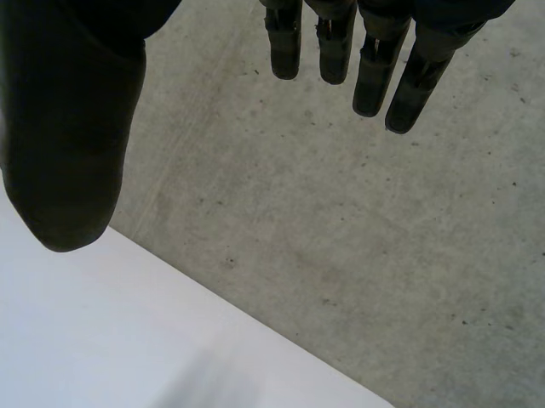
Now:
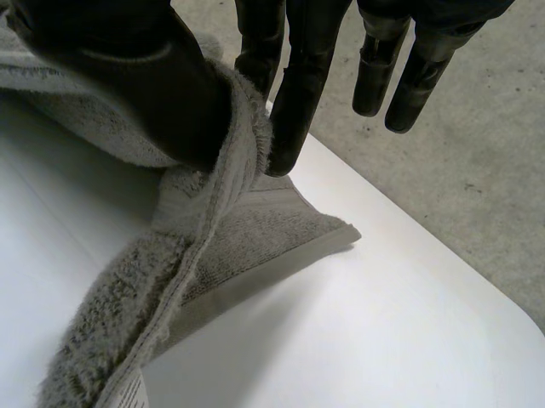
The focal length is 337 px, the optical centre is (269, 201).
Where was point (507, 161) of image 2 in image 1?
[349, 276]
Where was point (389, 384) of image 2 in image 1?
out of view
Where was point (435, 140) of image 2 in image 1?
[290, 265]
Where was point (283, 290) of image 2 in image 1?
out of view
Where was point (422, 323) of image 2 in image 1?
out of view
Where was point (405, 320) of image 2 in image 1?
out of view
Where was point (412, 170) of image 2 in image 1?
[276, 293]
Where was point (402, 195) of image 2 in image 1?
[272, 317]
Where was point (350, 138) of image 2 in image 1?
[216, 270]
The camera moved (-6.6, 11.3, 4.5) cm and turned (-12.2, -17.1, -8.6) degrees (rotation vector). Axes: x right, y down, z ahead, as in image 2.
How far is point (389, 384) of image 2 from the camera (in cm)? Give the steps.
Match in image 1: out of view, so can't triangulate
Estimated depth ≈ 26.1 cm
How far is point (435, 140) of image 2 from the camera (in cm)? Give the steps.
Match in image 1: (290, 265)
Lens distortion: small
Without the rotation = (290, 265) rotated by (12.2, 17.1, 8.6) degrees = (390, 204)
Disparity in y = 204 − 140 = 64 px
Pixels from centre = 204 − 201 = 3 px
Depth = (focal length × move down − pixels from centre × move ahead) ÷ disparity = (337 × 11.3 − 3 × 4.5) ÷ 64 = (3808.1 − 13.5) ÷ 64 = 3794.6 ÷ 64 = 59.3 cm
